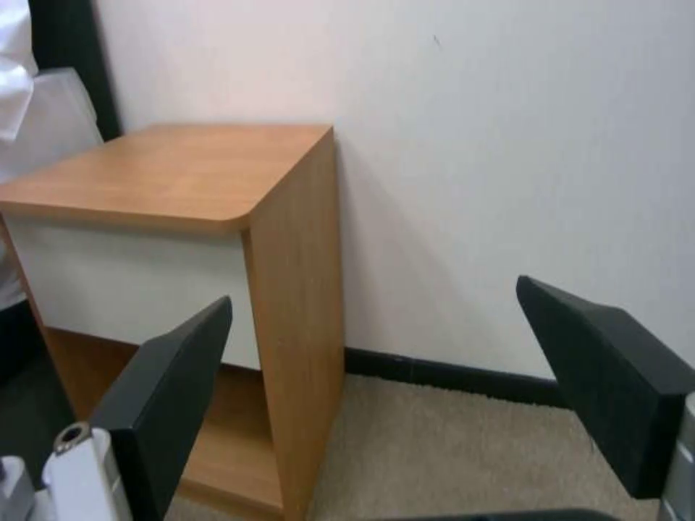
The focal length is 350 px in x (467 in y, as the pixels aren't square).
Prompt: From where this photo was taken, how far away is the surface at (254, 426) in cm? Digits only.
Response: 66.2

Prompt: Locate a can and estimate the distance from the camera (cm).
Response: Not in this picture.

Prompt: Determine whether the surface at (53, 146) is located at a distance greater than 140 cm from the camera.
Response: Nope.

